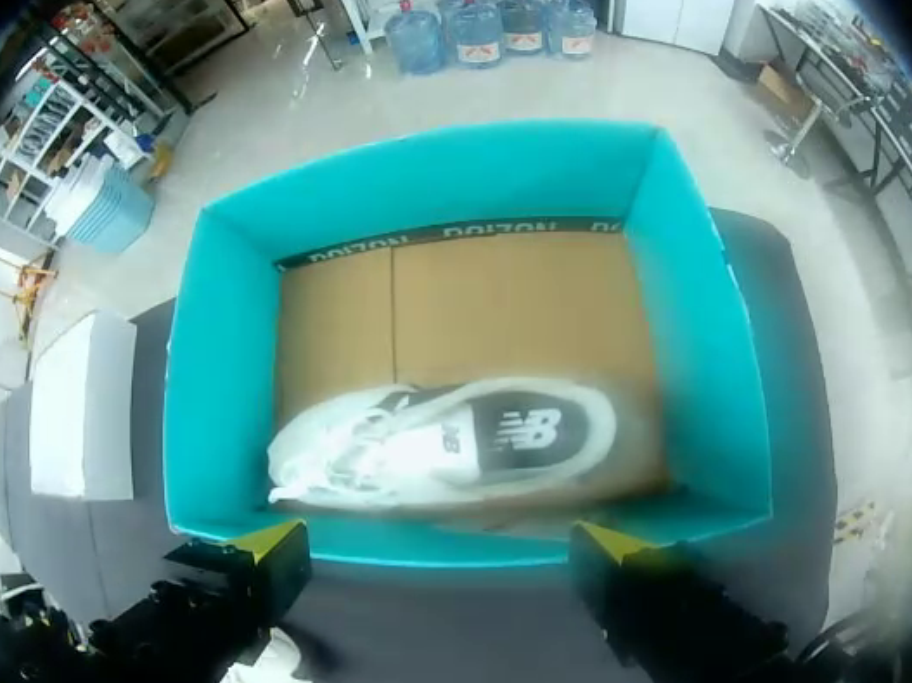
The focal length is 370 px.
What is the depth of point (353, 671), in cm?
31.4
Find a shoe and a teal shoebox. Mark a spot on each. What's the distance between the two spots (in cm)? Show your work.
Shoe: at (391, 446), depth ≈ 24.4 cm
Teal shoebox: at (580, 173), depth ≈ 25.4 cm
Difference in the image plane ≈ 27.0 cm
Depth difference = 25.4 - 24.4 = 1.0 cm
Distance = √(difference in the image plane² + depth difference²) = √(27.0² + 1.0²) = 27.0 cm
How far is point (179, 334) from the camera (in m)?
0.233
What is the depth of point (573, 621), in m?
0.288
